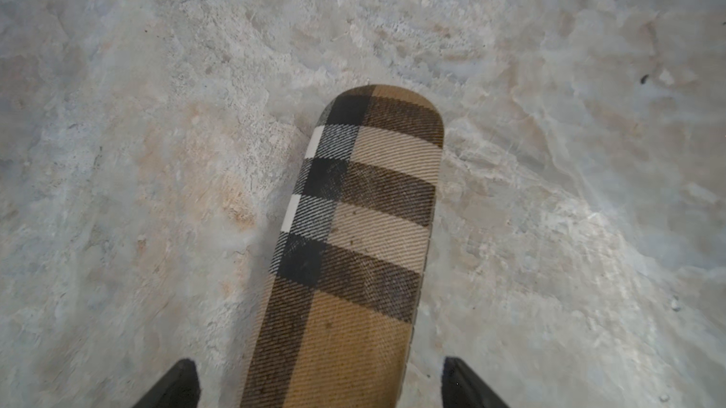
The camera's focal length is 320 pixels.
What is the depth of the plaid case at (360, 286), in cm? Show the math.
Physical span ≈ 5.9 cm
Edges: (270, 267), (418, 299)
Apparent span = √((418 - 270)² + (299 - 267)²) = 151 px
Distance = focal length · physical span / apparent span = 320 · 5.9 / 151 = 12.5 cm
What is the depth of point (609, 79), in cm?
15.8
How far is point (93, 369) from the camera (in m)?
0.169
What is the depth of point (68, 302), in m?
0.184
